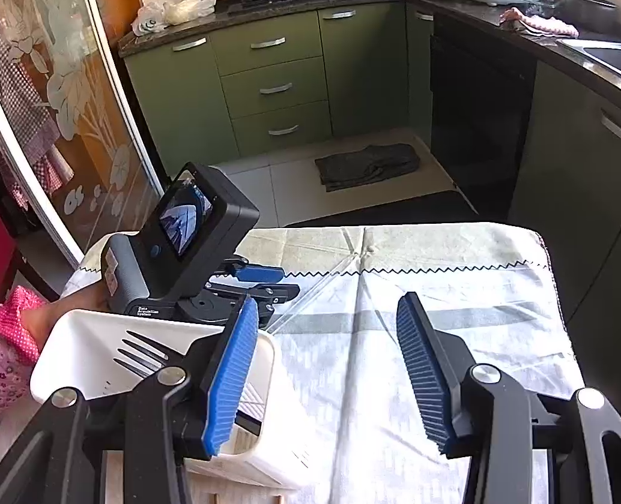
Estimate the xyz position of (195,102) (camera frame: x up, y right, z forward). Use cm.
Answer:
(65.9, -52.3, 151.0)

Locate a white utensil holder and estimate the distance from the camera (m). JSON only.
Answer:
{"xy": [97, 353], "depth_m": 0.198}

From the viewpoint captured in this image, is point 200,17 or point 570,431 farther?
point 200,17

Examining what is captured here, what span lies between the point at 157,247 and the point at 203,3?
166.6 cm

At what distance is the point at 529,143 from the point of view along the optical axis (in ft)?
2.778

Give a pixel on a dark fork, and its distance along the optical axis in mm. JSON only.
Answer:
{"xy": [145, 350], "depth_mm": 186}

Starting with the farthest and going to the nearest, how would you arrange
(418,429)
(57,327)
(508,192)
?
(508,192), (418,429), (57,327)

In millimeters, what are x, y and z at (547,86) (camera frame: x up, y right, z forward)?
(384, 570, 688)

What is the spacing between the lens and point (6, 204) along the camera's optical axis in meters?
1.607

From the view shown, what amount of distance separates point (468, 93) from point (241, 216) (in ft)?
3.718

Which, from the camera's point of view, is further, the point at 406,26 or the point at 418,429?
the point at 406,26

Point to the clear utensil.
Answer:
[325,279]

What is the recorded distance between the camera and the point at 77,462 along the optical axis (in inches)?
2.27

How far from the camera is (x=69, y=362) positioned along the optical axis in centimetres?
18.5

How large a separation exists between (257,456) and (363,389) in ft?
0.576

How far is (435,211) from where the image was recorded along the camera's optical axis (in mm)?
1424

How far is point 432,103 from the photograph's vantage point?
1.390 meters

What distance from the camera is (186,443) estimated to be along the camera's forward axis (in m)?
0.070

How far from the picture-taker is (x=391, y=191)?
1.567m

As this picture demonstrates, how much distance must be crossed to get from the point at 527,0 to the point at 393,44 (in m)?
0.656
